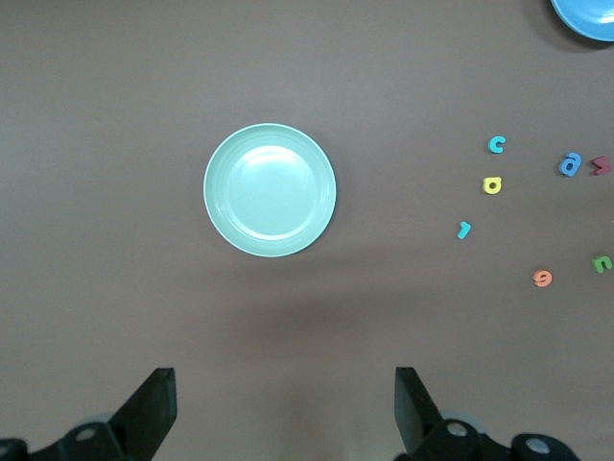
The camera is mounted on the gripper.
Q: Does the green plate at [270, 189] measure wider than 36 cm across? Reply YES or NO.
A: NO
